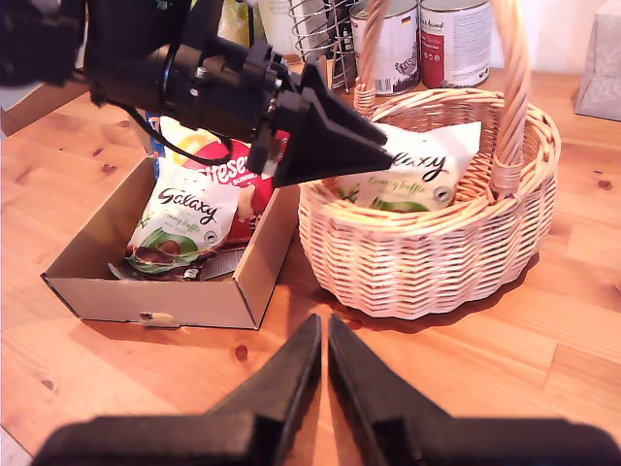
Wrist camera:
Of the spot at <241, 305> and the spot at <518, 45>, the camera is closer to the spot at <518, 45>.
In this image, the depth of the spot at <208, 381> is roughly thirty-seven centimetres.
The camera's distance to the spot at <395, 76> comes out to sixty-six centimetres.
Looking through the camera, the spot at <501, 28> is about twenty-four centimetres away.
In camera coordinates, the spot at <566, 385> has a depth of thirty-one centimetres.
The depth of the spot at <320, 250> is thirty-five centimetres.
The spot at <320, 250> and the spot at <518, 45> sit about nineteen centimetres from each other.
